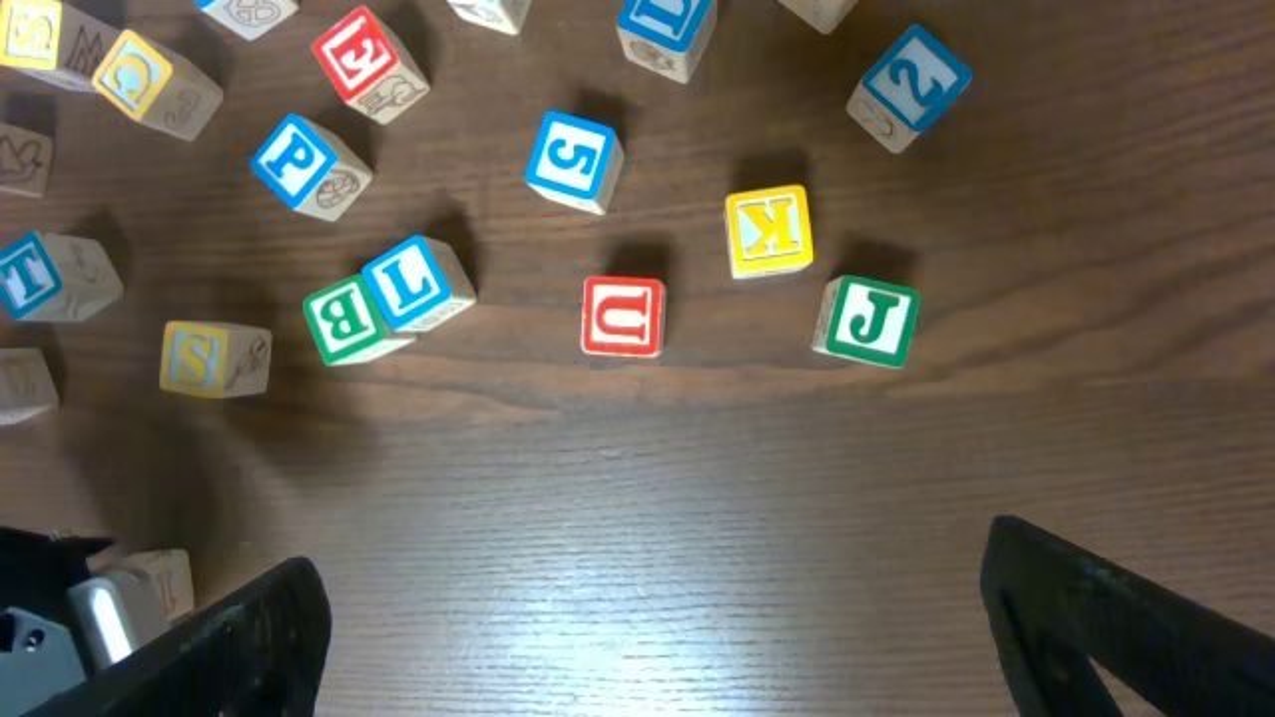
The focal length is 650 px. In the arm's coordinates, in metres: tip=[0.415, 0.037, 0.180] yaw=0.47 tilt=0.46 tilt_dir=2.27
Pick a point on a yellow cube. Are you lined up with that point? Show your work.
Yellow cube: at (767, 212)
Going straight down, the gripper lands at: (682, 446)
Gap right in the image ~ 0.032 m
Gap up in the image ~ 0.092 m
Image right, in the arm's axes = (cos(yaw), sin(yaw)) = (cos(0.47), sin(0.47)) = (0.892, 0.453)
Image up, in the arm's axes = (-sin(yaw), cos(yaw)) = (-0.453, 0.892)
Move = gap right * image right + gap up * image up = 0.032 * (0.892, 0.453) + 0.092 * (-0.453, 0.892) = (-0.013, 0.097) m
New position = tip + move = (0.415, 0.037) + (-0.013, 0.097) = (0.402, 0.134) m
Distance to move = sqrt((-0.013)**2 + 0.097**2) = 0.098 m
Lined up (within 0.02 m)? 0.098 >= 0.02, so no
